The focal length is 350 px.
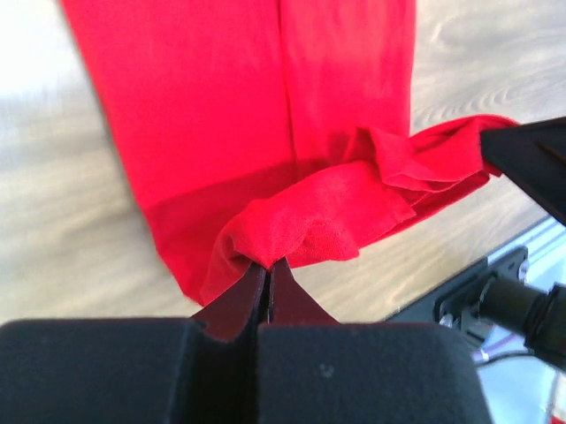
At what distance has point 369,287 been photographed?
327 mm

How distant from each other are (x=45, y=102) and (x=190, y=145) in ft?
0.23

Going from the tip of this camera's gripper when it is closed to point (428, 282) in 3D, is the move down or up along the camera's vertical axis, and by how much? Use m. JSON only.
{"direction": "down", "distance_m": 0.054}

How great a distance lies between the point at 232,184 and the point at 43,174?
9.9 cm

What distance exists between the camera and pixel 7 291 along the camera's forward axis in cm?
17.2

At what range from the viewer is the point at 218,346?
0.04 meters

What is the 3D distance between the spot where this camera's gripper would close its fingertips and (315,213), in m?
0.03

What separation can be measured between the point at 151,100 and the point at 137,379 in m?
0.18

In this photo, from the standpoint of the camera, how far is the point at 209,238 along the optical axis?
0.690 feet

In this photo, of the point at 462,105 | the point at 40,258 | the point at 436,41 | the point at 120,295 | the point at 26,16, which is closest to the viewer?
the point at 26,16

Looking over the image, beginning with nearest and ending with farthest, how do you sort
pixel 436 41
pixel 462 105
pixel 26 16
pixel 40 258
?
1. pixel 26 16
2. pixel 40 258
3. pixel 436 41
4. pixel 462 105

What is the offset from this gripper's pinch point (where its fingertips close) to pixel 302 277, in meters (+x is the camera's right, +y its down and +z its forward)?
(0.020, 0.031, 0.128)

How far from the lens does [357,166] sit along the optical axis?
19.4cm

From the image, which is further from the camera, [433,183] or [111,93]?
[433,183]

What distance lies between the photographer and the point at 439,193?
20.7 centimetres

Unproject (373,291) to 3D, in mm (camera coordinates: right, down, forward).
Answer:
(85, 73, 332)

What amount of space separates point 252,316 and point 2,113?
0.16 metres

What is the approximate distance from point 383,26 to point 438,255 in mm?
241

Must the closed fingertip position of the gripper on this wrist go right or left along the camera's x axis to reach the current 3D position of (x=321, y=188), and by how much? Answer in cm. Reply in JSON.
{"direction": "right", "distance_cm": 2.4}

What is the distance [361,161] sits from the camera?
0.656 ft

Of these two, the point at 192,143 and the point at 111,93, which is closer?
the point at 111,93

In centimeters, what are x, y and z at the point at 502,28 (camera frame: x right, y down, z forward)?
(21.5, -18.5, 33.8)

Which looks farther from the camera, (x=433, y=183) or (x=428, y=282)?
(x=428, y=282)

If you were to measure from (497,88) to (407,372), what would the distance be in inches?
16.47

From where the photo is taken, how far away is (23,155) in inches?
6.38

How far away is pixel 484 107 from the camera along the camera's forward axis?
0.35 m

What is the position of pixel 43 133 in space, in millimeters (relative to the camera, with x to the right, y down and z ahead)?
(-116, -40, 164)
